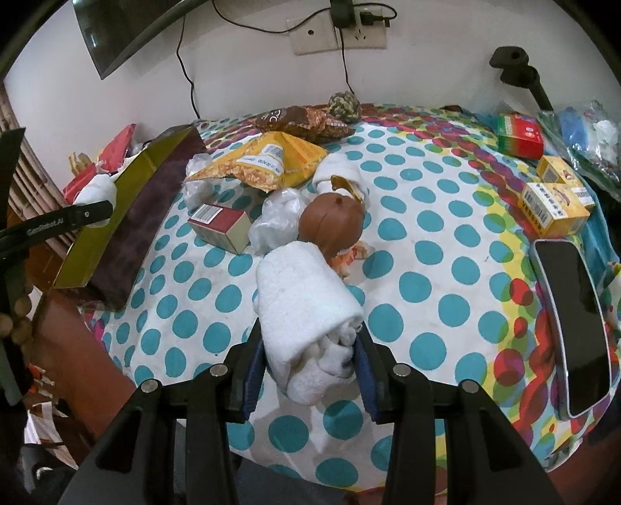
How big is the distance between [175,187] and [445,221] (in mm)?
346

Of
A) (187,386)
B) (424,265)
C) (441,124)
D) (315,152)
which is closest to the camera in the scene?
(187,386)

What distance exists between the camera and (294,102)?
0.414 metres

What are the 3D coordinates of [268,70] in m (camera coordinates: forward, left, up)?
(0.359, 0.082, 0.390)

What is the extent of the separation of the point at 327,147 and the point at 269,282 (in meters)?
0.244

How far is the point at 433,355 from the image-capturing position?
4.88 inches

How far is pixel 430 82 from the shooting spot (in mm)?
288

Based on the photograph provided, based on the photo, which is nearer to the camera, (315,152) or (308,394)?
(308,394)

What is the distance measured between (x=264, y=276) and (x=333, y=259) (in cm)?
6.3

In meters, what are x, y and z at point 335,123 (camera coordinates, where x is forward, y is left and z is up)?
(0.263, -0.032, 0.176)

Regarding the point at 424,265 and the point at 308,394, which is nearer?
the point at 308,394

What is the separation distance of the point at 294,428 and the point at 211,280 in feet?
0.449

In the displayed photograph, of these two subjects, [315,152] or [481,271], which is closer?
[481,271]

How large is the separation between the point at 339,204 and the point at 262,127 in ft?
0.821

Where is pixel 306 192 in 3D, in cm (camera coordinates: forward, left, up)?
(23.6, 0.4, 7.3)

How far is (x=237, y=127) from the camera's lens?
0.418 metres

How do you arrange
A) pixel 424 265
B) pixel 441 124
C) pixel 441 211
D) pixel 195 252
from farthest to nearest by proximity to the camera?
1. pixel 441 124
2. pixel 195 252
3. pixel 441 211
4. pixel 424 265

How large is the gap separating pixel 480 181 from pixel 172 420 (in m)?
0.306

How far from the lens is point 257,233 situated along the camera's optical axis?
0.578 feet

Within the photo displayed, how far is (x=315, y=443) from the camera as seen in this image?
4.32 inches

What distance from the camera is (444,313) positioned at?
0.137m

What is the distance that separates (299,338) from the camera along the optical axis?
86 millimetres

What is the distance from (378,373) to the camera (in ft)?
0.245
